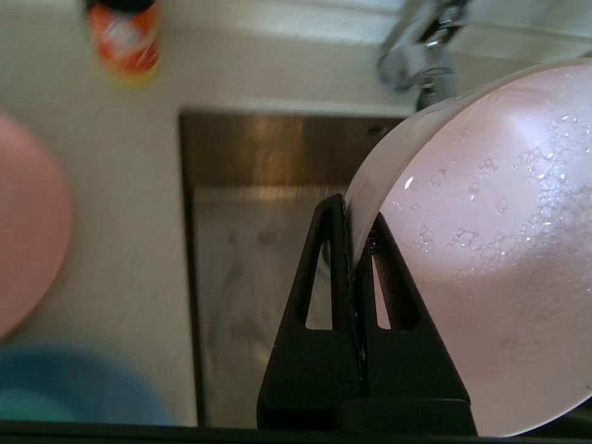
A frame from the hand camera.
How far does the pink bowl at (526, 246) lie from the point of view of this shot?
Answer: About 17.7 centimetres.
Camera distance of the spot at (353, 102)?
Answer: About 44.7 centimetres.
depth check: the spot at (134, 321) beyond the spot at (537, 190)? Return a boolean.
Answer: True
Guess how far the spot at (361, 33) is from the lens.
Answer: About 46.2 centimetres.
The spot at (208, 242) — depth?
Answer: About 56.2 centimetres.
